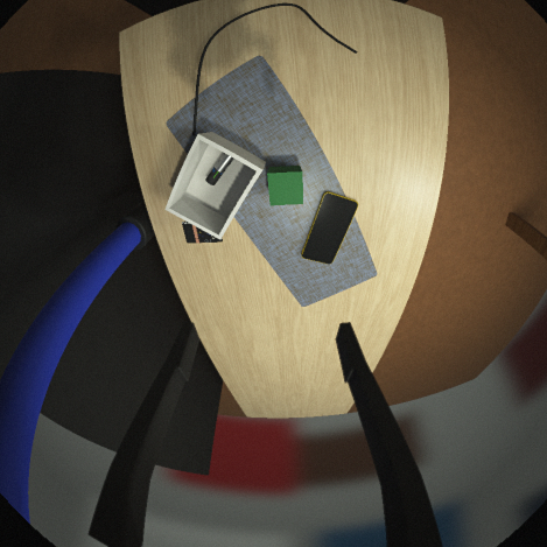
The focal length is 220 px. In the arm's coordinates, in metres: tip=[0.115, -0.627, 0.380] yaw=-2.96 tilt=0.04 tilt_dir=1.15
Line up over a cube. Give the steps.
Cube: pixel (285, 186)
Spot straight below the gripper: (277, 183)
Gap right in the image ≈ 0.013 m
Gap up in the image ≈ -0.003 m
Image right, in the arm's axes = (cos(yaw), sin(yaw)) = (cos(-2.96), sin(-2.96)) = (-0.984, -0.181)
Image up, in the arm's axes = (-sin(yaw), cos(yaw)) = (0.181, -0.984)
Move = gap right × image right + gap up × image up = 0.013 × (-0.984, -0.181) + (-0.003) × (0.181, -0.984) = (-0.013, 0.001) m
Target = tip + move = (0.115, -0.627) + (-0.013, 0.001) = (0.102, -0.626) m
Distance to move = √((-0.013)² + 0.001²) = 0.013 m
Lined up to begin with (within 0.02 m)? 0.013 < 0.02, so yes
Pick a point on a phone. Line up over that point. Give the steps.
Phone: pixel (329, 228)
Spot straight below the gripper: (277, 183)
Gap right in the image ≈ 0.104 m
Gap up in the image ≈ -0.102 m
Image right, in the arm's axes = (cos(yaw), sin(yaw)) = (cos(-2.96), sin(-2.96)) = (-0.984, -0.181)
Image up, in the arm's axes = (-sin(yaw), cos(yaw)) = (0.181, -0.984)
Move = gap right × image right + gap up × image up = 0.104 × (-0.984, -0.181) + (-0.102) × (0.181, -0.984) = (-0.121, 0.082) m
Target = tip + move = (0.115, -0.627) + (-0.121, 0.082) = (-0.006, -0.545) m
Distance to move = √((-0.121)² + 0.082²) = 0.146 m
Lined up to begin with (within 0.02 m)? 0.146 ≥ 0.02, so no
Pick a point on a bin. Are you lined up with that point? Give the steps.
Bin: pixel (218, 196)
Spot straight below the gripper: (277, 183)
Gap right in the image ≈ -0.115 m
Gap up in the image ≈ -0.037 m
Image right, in the arm's axes = (cos(yaw), sin(yaw)) = (cos(-2.96), sin(-2.96)) = (-0.984, -0.181)
Image up, in the arm's axes = (-sin(yaw), cos(yaw)) = (0.181, -0.984)
Move = gap right × image right + gap up × image up = -0.115 × (-0.984, -0.181) + (-0.037) × (0.181, -0.984) = (0.106, 0.057) m
Target = tip + move = (0.115, -0.627) + (0.106, 0.057) = (0.221, -0.570) m
Distance to move = √(0.106² + 0.057²) = 0.120 m
Lined up (within 0.02 m)? 0.120 ≥ 0.02, so no
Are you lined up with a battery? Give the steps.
Battery: pixel (219, 169)
Spot straight below the gripper: (277, 183)
Gap right in the image ≈ -0.101 m
Gap up in the image ≈ 0.021 m
Image right, in the arm's axes = (cos(yaw), sin(yaw)) = (cos(-2.96), sin(-2.96)) = (-0.984, -0.181)
Image up, in the arm's axes = (-sin(yaw), cos(yaw)) = (0.181, -0.984)
Move = gap right × image right + gap up × image up = -0.101 × (-0.984, -0.181) + 0.021 × (0.181, -0.984) = (0.103, -0.002) m
Target = tip + move = (0.115, -0.627) + (0.103, -0.002) = (0.218, -0.629) m
Distance to move = √(0.103² + (-0.002)²) = 0.103 m
Lined up (within 0.02 m)? 0.103 ≥ 0.02, so no
